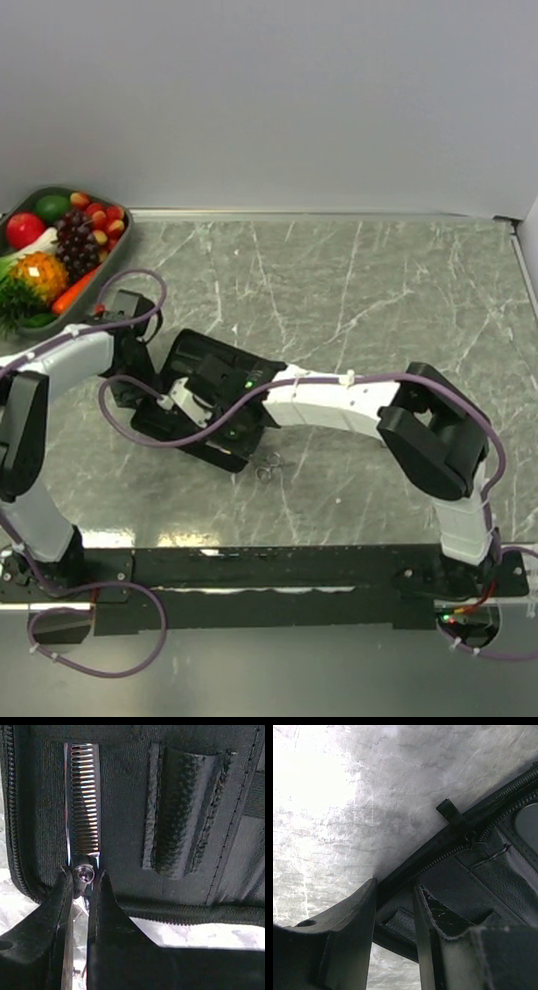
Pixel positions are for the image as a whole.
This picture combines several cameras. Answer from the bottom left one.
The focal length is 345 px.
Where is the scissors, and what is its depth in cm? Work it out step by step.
Location: (84, 797)
Edge pixels: (65, 820), (100, 820)
Span in pixels = 100 - 65 = 35 px
Actual span ≈ 1.4 cm
Distance = focal length × actual span / span in pixels = 345 × 1.4 / 35 = 13.8 cm
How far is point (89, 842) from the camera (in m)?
0.142
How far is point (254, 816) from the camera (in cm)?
13.3
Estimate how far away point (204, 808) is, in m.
0.128
